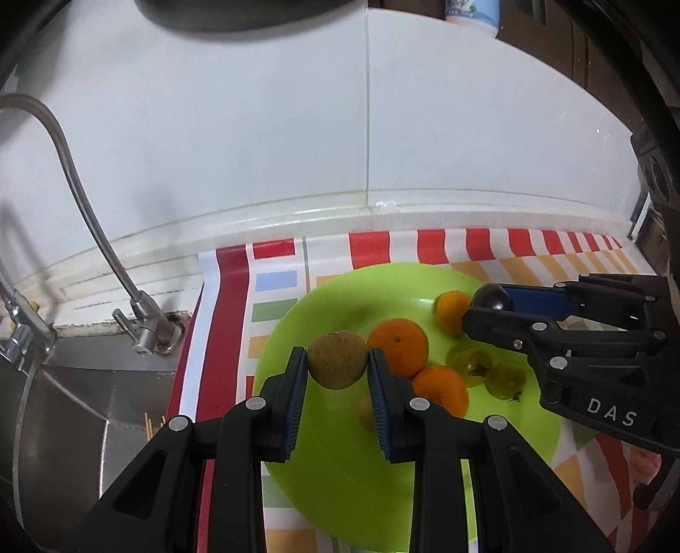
(1) Which sits in front relative to the camera, the point at (471, 412) or the point at (432, 126)?
Solution: the point at (471, 412)
(2) Which sits in front relative to the camera, the point at (262, 218) or the point at (540, 348)?
Solution: the point at (540, 348)
(3) Which sits in front relative to the camera, the point at (250, 190) or the point at (390, 343)?
Solution: the point at (390, 343)
